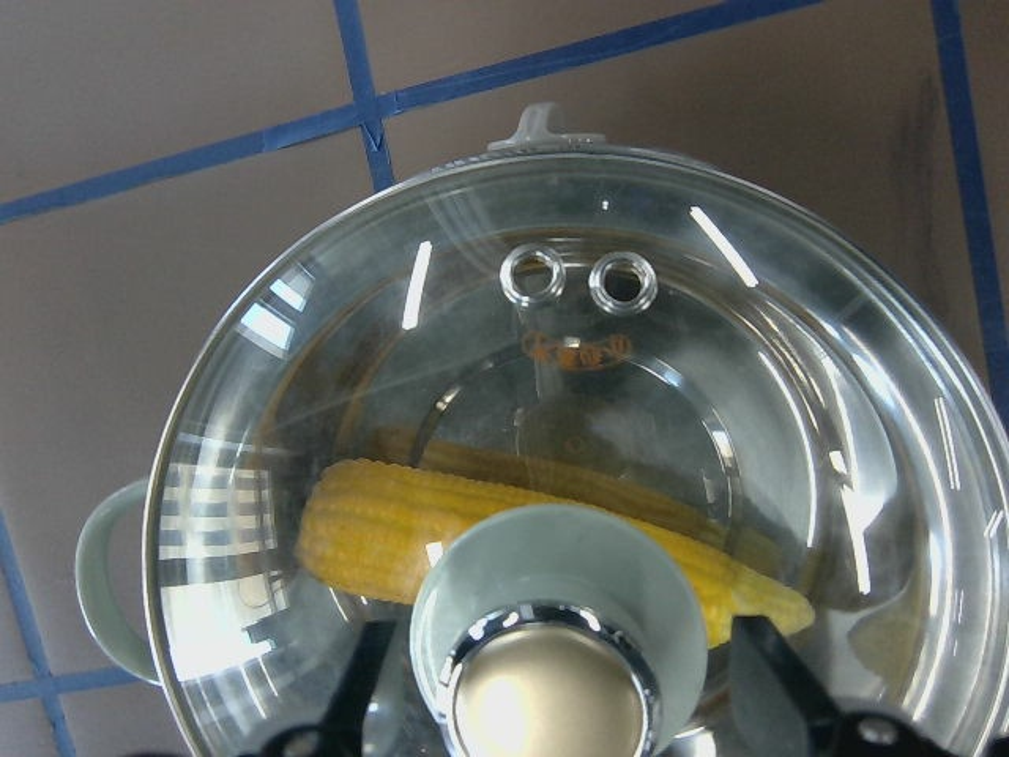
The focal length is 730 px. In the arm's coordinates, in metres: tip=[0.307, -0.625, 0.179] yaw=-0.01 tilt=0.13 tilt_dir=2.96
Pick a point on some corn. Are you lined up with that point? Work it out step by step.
Corn: at (372, 516)
Going straight down, the gripper lands at: (563, 647)
Error right in the image: about -0.068 m
Error up in the image: about 0.007 m
Image right, in the arm's axes = (cos(yaw), sin(yaw)) = (cos(-0.01), sin(-0.01)) = (1.000, -0.010)
Image up, in the arm's axes = (-sin(yaw), cos(yaw)) = (0.010, 1.000)
Move = error right * image right + error up * image up = -0.068 * (1.000, -0.010) + 0.007 * (0.010, 1.000) = (-0.068, 0.008) m
Goal = tip + move = (0.307, -0.625) + (-0.068, 0.008) = (0.239, -0.617) m
Distance to move = sqrt((-0.068)^2 + 0.008^2) = 0.068 m
Lined up (within 0.02 m)? 0.068 >= 0.02, so no
